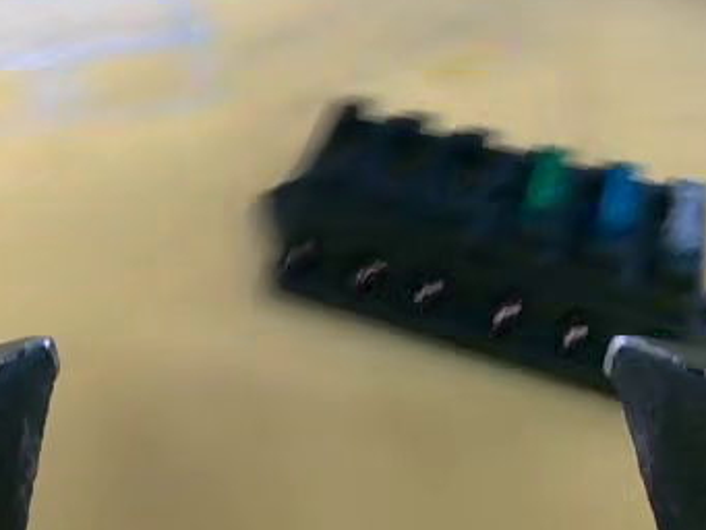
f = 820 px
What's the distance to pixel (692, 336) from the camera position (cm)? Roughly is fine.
17
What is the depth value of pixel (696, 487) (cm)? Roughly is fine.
9
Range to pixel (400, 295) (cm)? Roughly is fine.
18
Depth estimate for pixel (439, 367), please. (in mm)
181
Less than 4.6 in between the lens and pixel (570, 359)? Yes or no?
No.
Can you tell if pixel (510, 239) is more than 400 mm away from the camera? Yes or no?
No.
